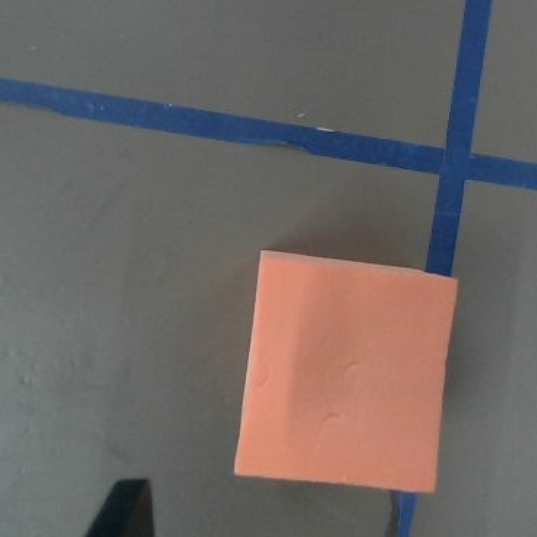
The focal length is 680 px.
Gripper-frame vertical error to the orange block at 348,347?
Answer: up by 2.6 cm
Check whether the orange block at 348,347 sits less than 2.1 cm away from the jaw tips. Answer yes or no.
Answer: no
